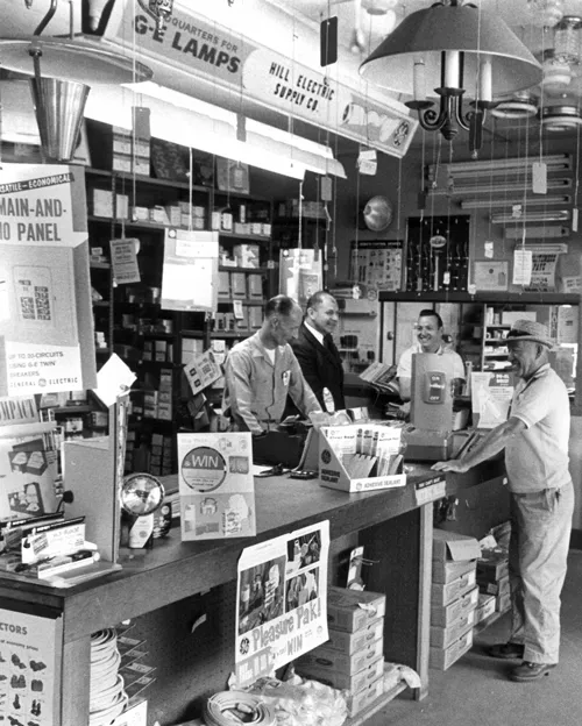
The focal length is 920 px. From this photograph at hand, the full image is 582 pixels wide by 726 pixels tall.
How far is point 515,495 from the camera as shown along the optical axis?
4848 mm

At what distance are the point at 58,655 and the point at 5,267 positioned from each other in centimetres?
96

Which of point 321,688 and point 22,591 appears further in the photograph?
point 321,688

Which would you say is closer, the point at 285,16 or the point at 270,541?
the point at 270,541

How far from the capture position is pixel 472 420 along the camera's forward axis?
654 centimetres

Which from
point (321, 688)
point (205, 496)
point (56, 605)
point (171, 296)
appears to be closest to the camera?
point (56, 605)

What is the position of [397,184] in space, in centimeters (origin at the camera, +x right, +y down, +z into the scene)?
(132, -221, 1140)

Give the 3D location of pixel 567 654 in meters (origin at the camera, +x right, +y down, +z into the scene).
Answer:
(1.49, 1.57, 4.98)

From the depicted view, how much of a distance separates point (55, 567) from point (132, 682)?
2.46ft

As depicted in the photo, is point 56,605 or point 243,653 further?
point 243,653

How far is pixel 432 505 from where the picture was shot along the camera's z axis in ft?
14.6

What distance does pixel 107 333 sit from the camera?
26.5 ft

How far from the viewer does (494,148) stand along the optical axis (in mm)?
10750

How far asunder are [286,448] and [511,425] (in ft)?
3.65

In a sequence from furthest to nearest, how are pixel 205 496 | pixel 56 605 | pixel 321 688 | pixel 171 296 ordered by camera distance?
pixel 171 296
pixel 321 688
pixel 205 496
pixel 56 605

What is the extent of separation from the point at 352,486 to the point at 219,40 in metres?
2.51

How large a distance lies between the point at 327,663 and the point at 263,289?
6710mm

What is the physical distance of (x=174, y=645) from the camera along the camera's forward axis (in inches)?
131

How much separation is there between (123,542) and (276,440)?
1913 millimetres

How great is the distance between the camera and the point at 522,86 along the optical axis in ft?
9.56

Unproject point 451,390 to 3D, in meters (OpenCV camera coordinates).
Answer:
(0.90, 0.15, 5.18)

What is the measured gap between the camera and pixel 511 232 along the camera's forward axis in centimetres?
1066

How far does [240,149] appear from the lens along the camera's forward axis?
20.4 feet
